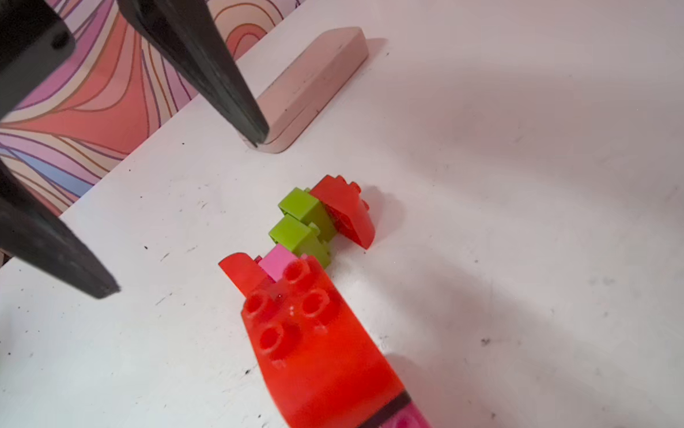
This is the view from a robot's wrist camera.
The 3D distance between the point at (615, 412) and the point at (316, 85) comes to 35.6 centimetres.
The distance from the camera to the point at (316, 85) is 41.7 centimetres.
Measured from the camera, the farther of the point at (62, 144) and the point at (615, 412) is the point at (62, 144).
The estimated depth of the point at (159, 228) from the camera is 41.6 centimetres.
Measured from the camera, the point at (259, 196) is 37.2 centimetres away.
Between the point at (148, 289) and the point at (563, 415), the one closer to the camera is the point at (563, 415).
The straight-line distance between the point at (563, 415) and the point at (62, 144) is 74.1 centimetres.
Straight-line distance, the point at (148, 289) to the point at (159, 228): 8.8 centimetres.
